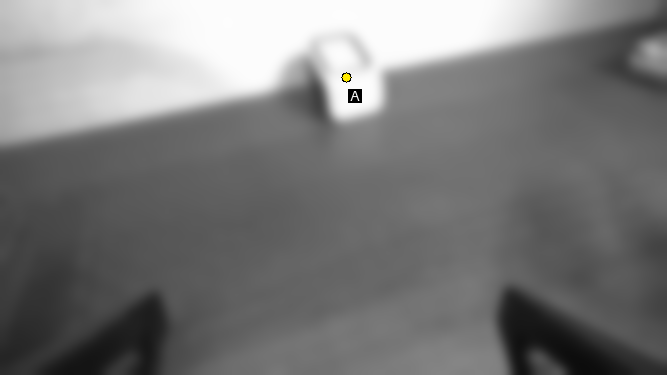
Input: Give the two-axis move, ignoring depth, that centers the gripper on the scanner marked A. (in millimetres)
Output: 16 mm right, then 2 mm up.
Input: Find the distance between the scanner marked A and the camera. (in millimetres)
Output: Approx. 482 mm.
